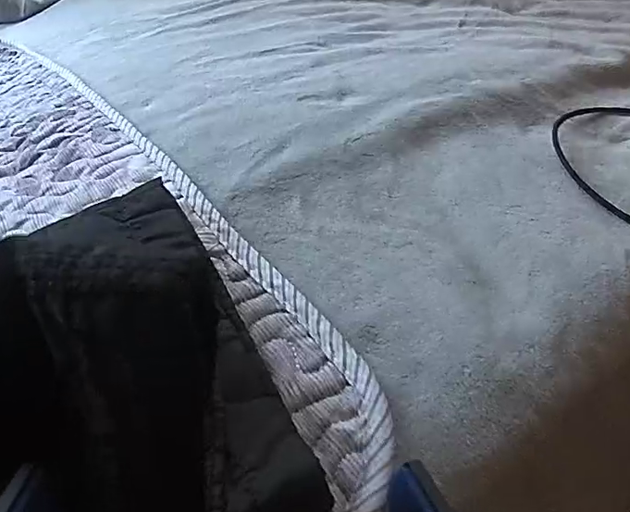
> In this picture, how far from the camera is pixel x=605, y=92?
approximately 39.2 centimetres
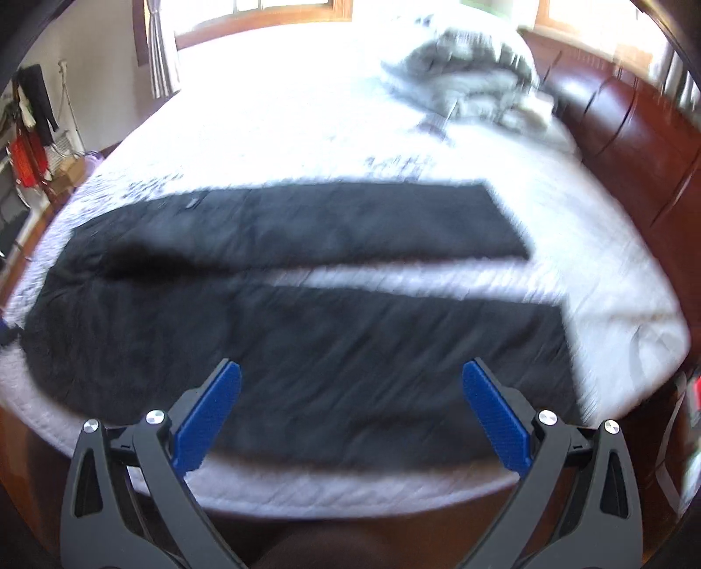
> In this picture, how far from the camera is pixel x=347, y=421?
approximately 22.8 centimetres
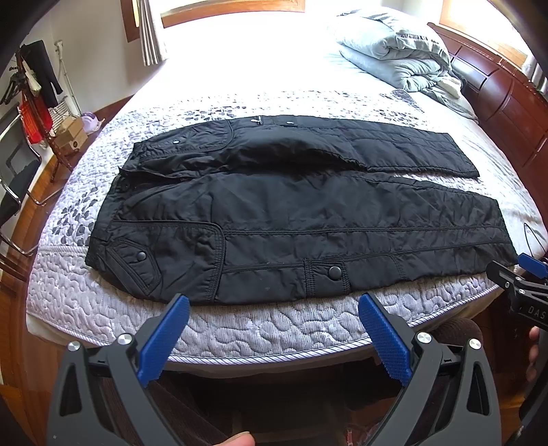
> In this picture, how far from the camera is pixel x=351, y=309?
approximately 22.0 centimetres
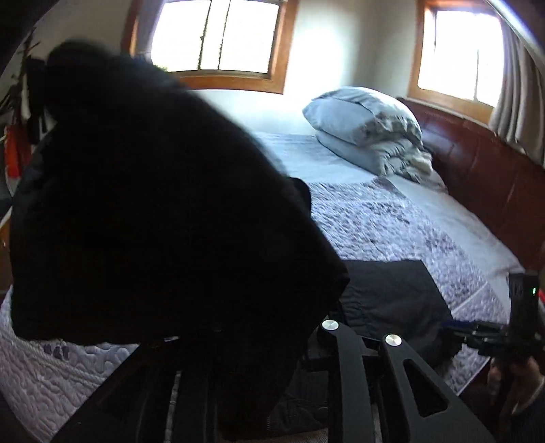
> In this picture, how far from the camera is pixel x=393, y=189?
approximately 80.1 centimetres
